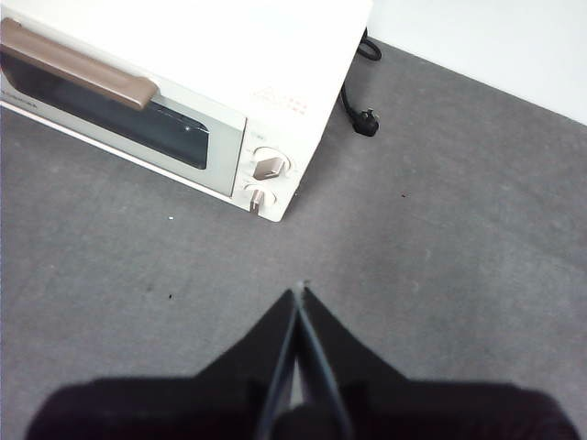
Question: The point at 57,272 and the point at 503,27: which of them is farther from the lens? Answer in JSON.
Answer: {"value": "point at 503,27"}

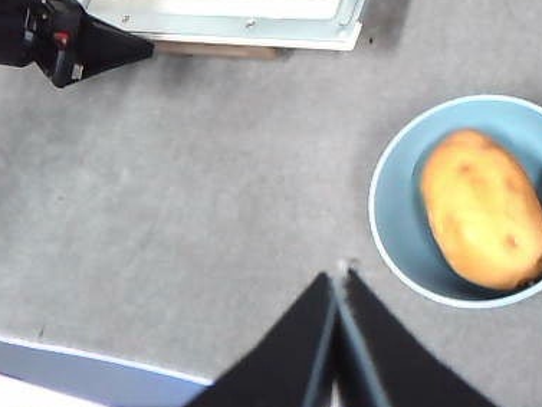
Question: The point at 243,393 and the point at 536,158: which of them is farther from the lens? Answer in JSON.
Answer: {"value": "point at 536,158"}

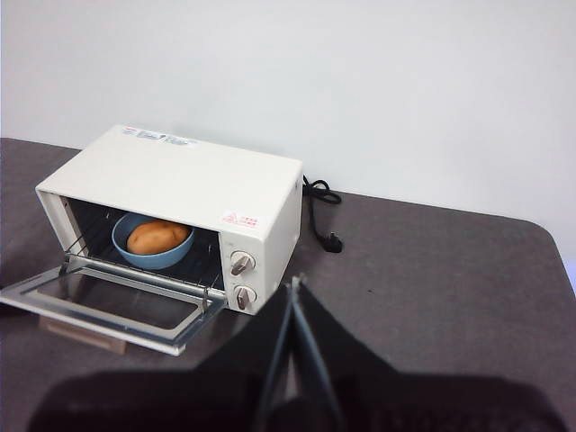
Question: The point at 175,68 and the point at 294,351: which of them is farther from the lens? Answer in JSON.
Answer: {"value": "point at 175,68"}

